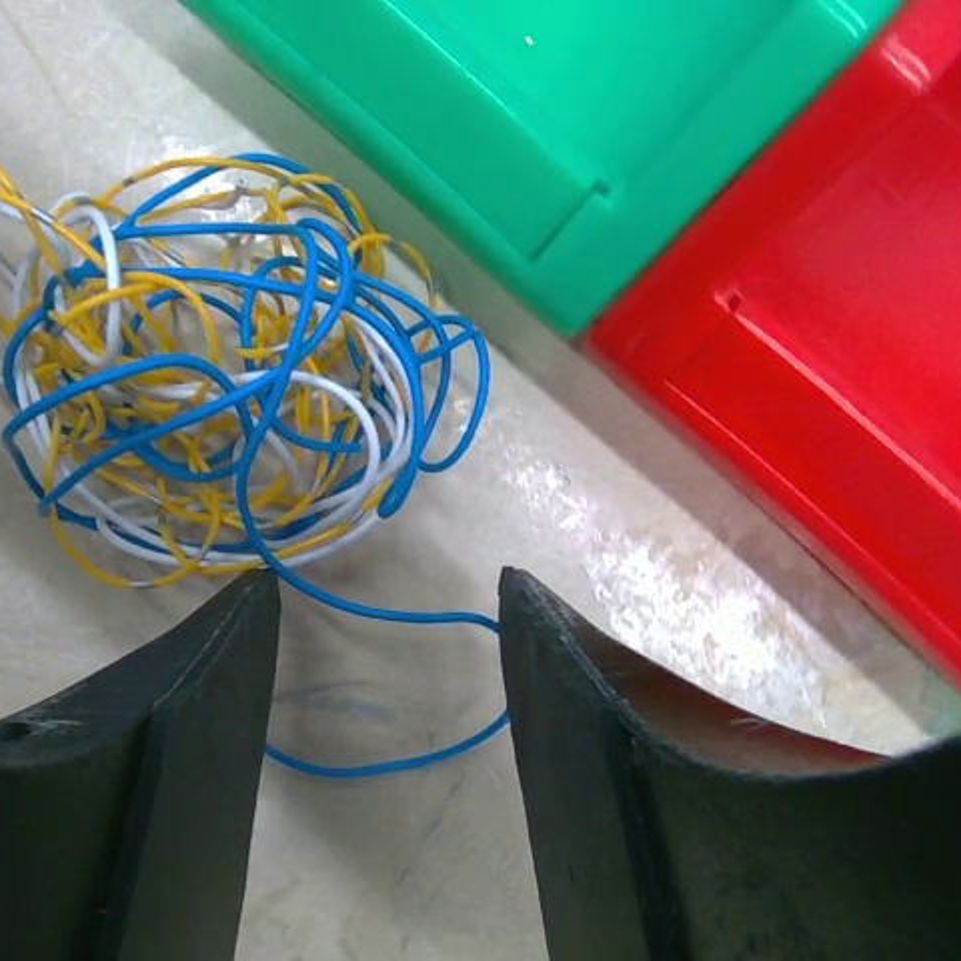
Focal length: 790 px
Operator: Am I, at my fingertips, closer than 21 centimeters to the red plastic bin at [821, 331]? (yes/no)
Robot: Yes.
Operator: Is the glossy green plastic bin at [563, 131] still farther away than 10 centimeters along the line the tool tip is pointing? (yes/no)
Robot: No.
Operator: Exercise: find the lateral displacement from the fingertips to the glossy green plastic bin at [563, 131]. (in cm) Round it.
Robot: right: 3
